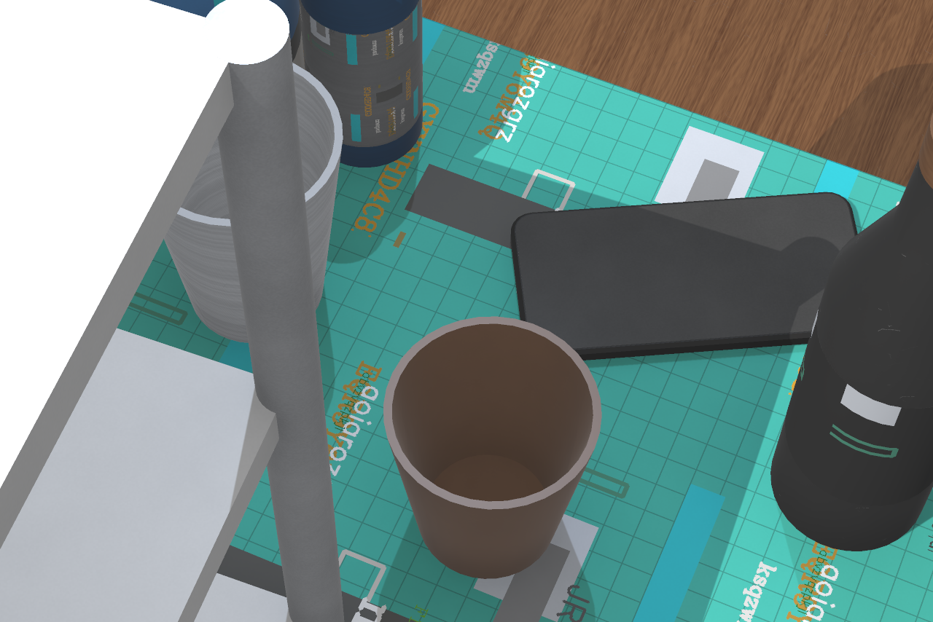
Of pixel (686, 22) and the cup at (490, 440), the one nearer the lens is the cup at (490, 440).
Along the camera's viewing axis, pixel (561, 217) is 86.8 cm out.
Between pixel (736, 250) and pixel (335, 580), the object deeper in the scene is pixel (736, 250).
The distance between the lens and pixel (776, 278) is 85.4 cm.
